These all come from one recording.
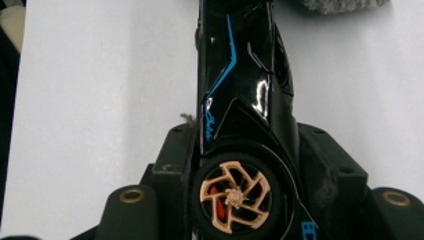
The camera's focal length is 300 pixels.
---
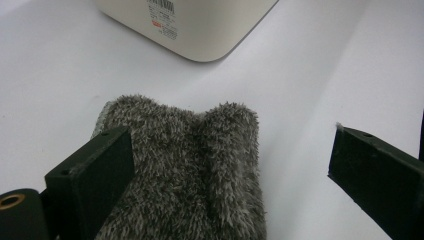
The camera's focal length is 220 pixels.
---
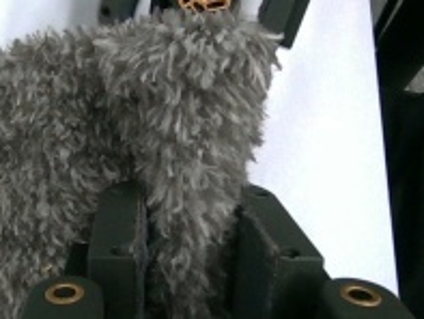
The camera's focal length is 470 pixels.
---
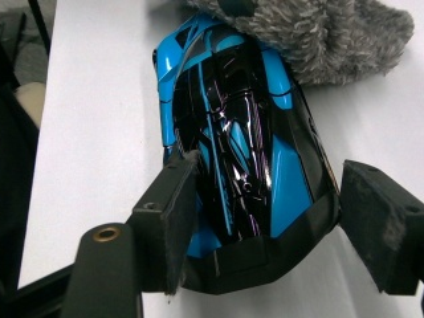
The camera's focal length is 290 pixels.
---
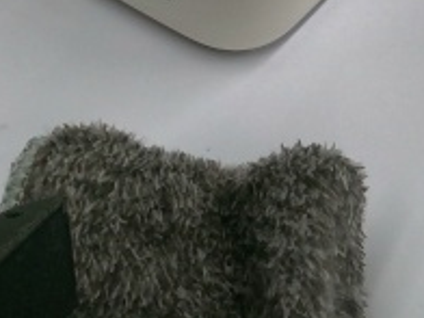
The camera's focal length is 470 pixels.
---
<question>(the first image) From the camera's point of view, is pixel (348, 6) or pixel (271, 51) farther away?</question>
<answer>Pixel (348, 6).</answer>
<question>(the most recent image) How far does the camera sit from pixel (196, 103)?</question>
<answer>19.7 cm.</answer>
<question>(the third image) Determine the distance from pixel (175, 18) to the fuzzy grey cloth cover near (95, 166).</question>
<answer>3.7 cm.</answer>
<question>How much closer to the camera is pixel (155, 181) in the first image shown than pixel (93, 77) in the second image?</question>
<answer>12.8 cm.</answer>
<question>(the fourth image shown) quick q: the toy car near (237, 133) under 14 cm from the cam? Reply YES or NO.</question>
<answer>YES.</answer>
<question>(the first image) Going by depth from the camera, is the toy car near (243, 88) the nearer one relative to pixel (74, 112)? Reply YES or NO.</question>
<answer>YES.</answer>
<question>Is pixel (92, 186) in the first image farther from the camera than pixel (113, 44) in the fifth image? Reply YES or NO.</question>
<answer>NO.</answer>
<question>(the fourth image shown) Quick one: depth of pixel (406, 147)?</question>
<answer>14.9 cm.</answer>
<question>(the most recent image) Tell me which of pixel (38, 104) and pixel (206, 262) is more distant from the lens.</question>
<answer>Pixel (38, 104).</answer>
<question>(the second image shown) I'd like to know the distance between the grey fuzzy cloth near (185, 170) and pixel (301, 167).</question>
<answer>8.9 cm.</answer>
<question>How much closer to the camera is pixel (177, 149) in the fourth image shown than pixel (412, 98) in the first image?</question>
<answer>5.2 cm.</answer>
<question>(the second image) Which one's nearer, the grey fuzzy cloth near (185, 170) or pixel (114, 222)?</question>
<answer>Pixel (114, 222).</answer>
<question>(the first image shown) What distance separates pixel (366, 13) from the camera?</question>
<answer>17.4 cm.</answer>
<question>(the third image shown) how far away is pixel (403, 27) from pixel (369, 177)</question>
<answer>32.1 cm.</answer>
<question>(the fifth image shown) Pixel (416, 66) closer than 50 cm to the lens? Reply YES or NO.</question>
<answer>YES.</answer>
